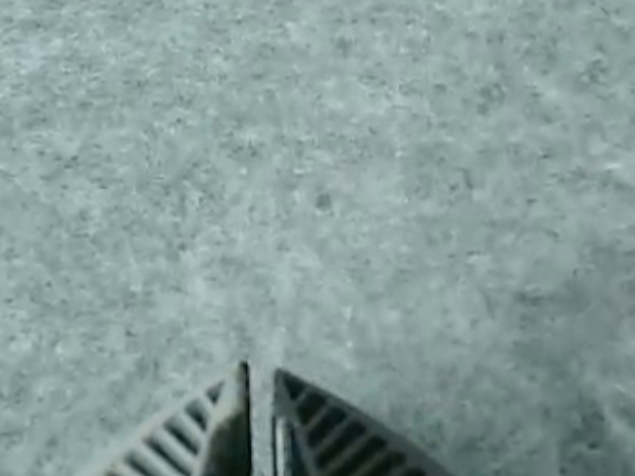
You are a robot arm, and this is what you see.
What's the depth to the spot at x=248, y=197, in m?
roughly 0.205 m

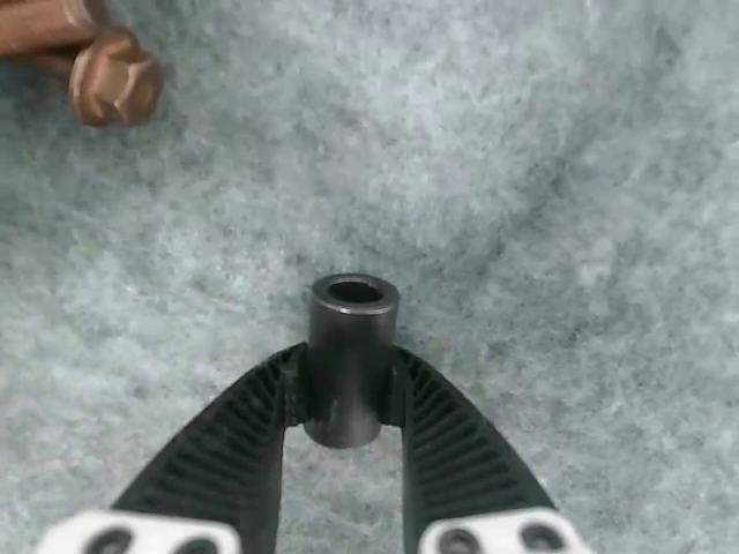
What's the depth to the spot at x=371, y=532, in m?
roughly 0.138 m

